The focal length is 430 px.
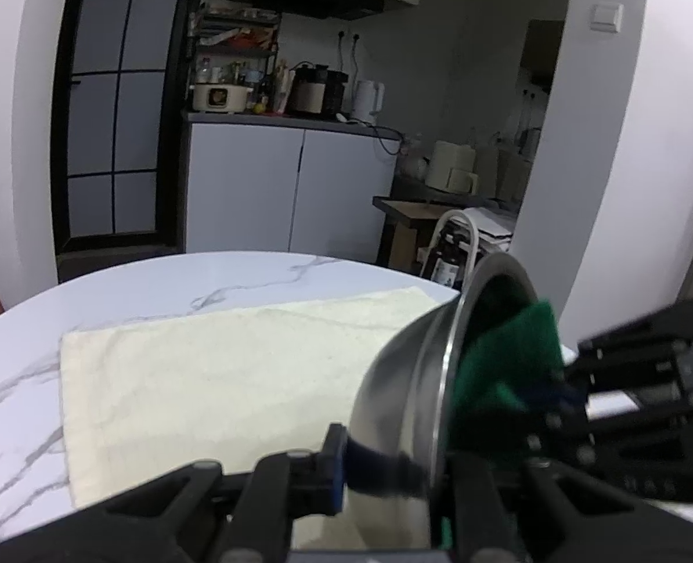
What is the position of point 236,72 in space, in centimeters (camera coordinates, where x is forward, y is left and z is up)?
(181.7, 51.8, 99.4)

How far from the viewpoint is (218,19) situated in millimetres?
1713

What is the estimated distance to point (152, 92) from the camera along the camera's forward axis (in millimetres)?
1824

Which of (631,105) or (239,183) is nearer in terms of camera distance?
(631,105)

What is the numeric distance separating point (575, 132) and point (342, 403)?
40.00 inches

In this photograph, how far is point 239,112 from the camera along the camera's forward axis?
5.487 ft

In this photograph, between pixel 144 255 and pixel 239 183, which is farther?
pixel 144 255

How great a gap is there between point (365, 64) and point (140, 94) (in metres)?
1.187

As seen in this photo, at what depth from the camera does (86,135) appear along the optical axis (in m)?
1.752

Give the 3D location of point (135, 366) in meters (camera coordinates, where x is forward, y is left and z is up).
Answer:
(0.249, 0.136, -0.051)

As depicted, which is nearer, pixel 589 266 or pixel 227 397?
pixel 227 397

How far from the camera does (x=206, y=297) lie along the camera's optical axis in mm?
350

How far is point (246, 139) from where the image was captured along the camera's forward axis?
1.637m

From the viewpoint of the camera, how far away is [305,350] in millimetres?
300

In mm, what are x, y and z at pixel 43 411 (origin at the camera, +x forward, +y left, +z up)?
(196, 177, -68)

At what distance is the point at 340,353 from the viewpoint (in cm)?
30.3

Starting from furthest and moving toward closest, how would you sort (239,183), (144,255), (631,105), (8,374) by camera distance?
(144,255) > (239,183) > (631,105) > (8,374)

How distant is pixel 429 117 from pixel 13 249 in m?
2.418

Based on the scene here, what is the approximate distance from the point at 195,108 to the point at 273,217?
0.590 metres

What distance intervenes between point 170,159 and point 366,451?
2.204 metres

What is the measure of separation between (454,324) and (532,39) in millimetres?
2402

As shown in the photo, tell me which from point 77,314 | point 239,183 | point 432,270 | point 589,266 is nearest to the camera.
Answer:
point 77,314

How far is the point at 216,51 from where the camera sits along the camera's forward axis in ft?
5.818
